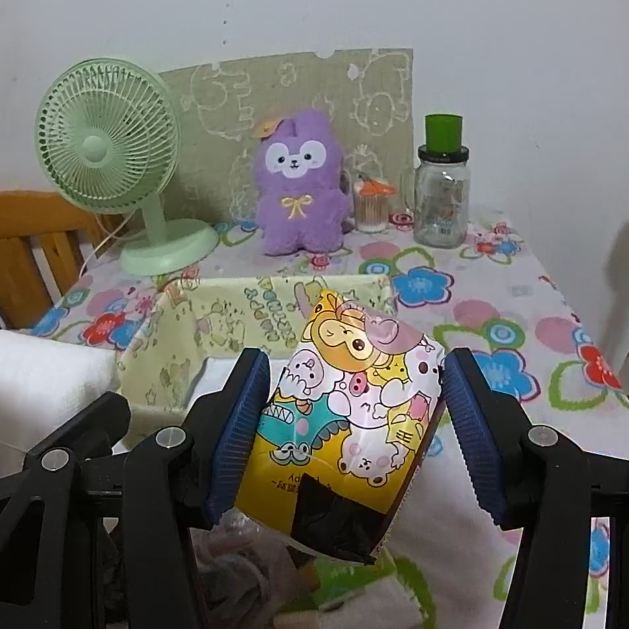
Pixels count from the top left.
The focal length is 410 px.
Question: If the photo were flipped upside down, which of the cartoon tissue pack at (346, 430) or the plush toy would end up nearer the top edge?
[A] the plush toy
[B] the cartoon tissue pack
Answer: B

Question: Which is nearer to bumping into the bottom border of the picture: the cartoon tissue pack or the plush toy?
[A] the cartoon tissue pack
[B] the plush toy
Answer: A

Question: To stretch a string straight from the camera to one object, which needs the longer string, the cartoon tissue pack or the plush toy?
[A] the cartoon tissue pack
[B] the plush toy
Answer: B

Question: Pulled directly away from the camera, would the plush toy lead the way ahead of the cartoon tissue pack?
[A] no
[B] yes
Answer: B

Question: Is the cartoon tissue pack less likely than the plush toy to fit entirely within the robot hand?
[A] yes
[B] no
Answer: B

